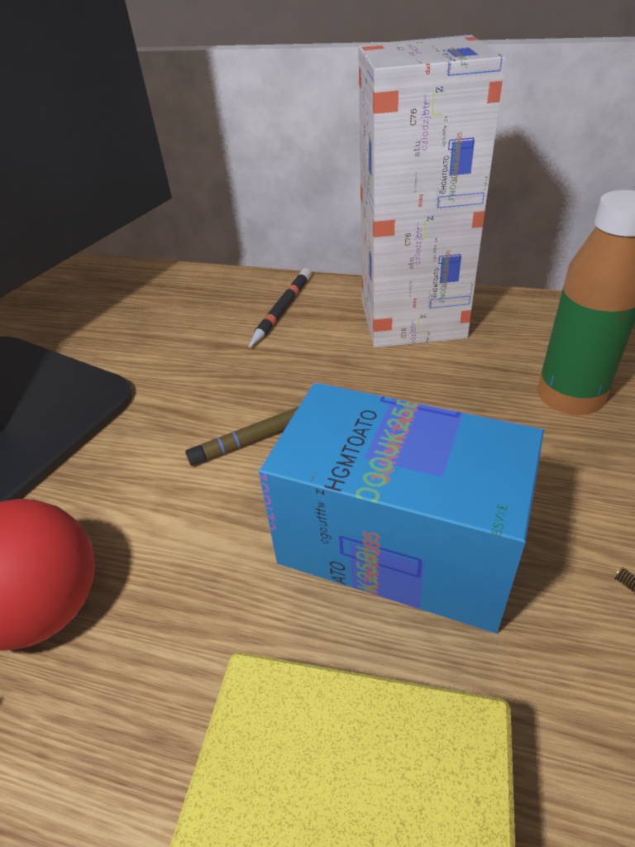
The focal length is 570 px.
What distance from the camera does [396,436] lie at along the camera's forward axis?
274 mm

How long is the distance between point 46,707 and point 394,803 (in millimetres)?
169

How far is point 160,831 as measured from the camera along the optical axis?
22.9cm

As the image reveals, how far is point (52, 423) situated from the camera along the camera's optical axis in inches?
15.79

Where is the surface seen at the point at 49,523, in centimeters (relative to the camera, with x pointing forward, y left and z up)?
(27.3, 12.8, -4.8)

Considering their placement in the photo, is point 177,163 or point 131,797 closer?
point 131,797

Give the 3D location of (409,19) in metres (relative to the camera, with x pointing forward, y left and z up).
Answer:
(2.905, -0.467, 2.045)

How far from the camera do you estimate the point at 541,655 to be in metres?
0.27

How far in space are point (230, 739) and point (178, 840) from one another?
1.34 inches

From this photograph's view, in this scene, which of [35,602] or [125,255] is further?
[125,255]

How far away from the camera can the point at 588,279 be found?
12.92 inches

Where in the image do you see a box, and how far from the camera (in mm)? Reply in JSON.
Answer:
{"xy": [424, 182], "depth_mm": 371}

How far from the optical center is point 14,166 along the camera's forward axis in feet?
1.24

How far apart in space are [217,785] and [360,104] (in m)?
0.40

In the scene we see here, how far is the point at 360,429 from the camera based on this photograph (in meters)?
0.28

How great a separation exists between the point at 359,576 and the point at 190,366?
0.24 metres

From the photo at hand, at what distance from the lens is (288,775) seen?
8.06 inches

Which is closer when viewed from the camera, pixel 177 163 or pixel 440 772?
pixel 440 772
